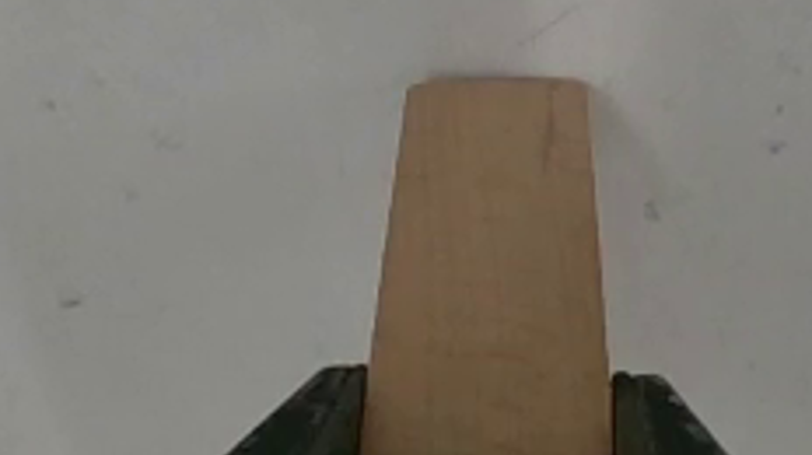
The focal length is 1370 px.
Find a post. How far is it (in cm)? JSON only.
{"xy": [491, 267], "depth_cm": 15.5}
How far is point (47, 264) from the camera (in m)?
0.228
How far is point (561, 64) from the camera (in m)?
0.187
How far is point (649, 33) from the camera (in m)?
0.181
